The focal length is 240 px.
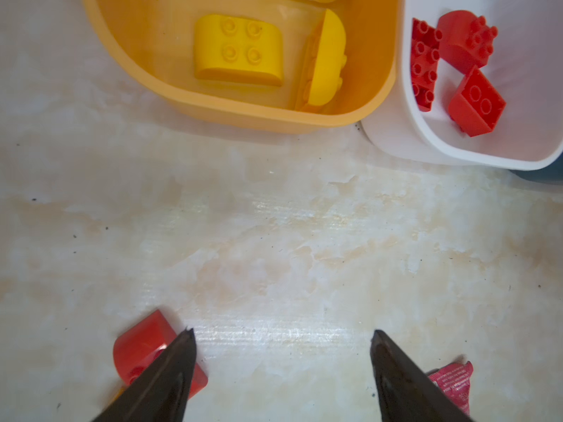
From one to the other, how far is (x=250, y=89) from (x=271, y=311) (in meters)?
0.164

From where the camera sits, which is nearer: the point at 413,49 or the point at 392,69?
the point at 392,69

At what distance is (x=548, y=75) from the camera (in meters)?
0.188

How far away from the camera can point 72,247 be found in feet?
0.521

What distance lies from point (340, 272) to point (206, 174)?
135 mm

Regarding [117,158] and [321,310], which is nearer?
[117,158]

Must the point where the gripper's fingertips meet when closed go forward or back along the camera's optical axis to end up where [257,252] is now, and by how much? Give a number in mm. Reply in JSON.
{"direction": "forward", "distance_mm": 94}

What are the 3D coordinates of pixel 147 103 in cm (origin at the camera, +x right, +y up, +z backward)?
(-9.5, 7.1, -16.6)

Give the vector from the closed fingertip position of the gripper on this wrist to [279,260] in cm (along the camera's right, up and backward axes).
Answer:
(-0.1, 1.2, -9.8)

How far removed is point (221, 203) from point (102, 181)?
7.9 centimetres

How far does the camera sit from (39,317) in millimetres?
156

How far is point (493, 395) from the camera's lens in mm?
253

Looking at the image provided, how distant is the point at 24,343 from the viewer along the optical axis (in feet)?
0.507

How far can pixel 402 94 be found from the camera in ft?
0.440

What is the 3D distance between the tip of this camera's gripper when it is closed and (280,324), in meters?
0.107

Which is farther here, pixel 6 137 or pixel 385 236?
pixel 385 236

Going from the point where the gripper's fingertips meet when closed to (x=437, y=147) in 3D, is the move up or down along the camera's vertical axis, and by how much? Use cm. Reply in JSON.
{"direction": "up", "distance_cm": 8.5}

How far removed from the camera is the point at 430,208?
0.746 feet

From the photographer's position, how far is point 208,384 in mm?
183

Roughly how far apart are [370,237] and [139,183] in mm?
191

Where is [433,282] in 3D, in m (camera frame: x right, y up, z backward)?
(0.148, -0.065, -0.231)

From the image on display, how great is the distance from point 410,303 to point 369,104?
0.182 metres

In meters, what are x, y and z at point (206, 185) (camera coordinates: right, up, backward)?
(-0.056, 0.018, -0.178)

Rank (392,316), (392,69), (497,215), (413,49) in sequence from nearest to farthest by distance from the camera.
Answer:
(392,69)
(413,49)
(392,316)
(497,215)

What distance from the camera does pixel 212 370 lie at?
0.183 meters

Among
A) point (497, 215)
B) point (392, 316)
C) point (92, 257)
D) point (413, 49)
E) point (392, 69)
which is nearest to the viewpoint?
point (392, 69)

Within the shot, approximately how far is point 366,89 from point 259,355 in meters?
0.199
